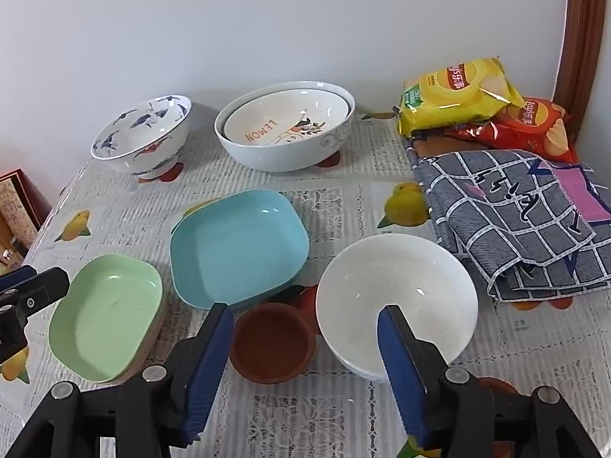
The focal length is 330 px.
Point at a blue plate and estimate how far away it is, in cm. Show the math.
Position in the image: (241, 247)
Opposite edges: (171, 272), (303, 227)
Span in pixels = √((303 − 171)² + (272 − 227)²) = 139 px
True span ≈ 14.6 cm
Depth = focal length × true span / span in pixels = 330 × 14.6 / 139 = 34.7 cm
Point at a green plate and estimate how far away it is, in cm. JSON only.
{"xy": [100, 325], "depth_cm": 30.1}
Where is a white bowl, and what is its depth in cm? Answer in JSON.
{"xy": [403, 270], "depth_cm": 27.1}
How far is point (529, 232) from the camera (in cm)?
28.2
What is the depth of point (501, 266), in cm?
23.2
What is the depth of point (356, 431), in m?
0.219
